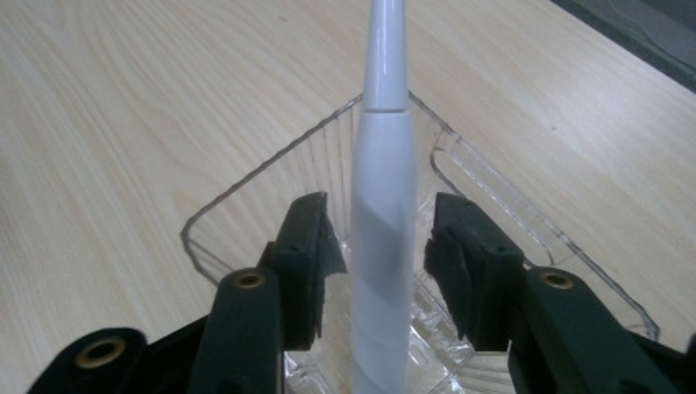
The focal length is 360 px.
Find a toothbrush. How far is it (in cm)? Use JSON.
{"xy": [383, 202], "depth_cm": 11.2}
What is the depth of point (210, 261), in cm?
21.5
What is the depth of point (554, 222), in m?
0.230
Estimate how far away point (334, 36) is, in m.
0.299
